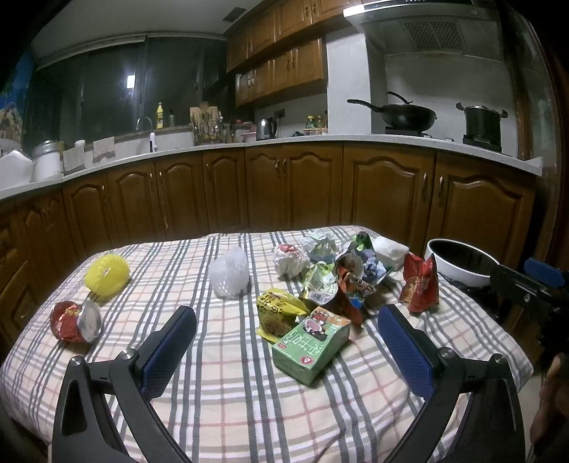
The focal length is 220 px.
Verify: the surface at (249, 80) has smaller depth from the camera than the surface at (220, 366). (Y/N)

N

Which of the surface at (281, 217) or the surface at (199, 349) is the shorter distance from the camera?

the surface at (199, 349)

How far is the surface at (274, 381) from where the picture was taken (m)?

0.214 metres

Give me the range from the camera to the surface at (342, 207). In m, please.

1.059 metres

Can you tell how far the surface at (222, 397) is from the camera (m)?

0.192 metres

